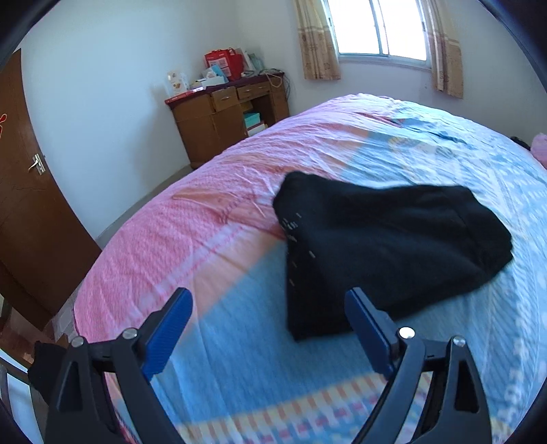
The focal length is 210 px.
Input: Depth of the point at 222,316 from the viewer?
Output: roughly 15.8 centimetres
Input: Along the viewing direction, how far away is the point at 290,238?
Output: roughly 17.1 centimetres
Input: is the point at 215,83 closer than 300 centimetres to the camera
(yes/no)
Output: yes
Input: Of the point at 121,112 and the point at 255,361, which sits deeper in the scene?
Output: the point at 121,112
Input: Straight-line distance, the point at 121,112 to the point at 199,406?
Output: roughly 190.9 centimetres
Input: What depth does the camera see the point at 184,297 at?
Output: roughly 10.3 centimetres
Input: i need the depth for the point at 199,406
Output: roughly 10.4 centimetres
Input: Based on this photo, what's the distance between the point at 184,297 and the point at 255,361?
Output: roughly 7.1 centimetres
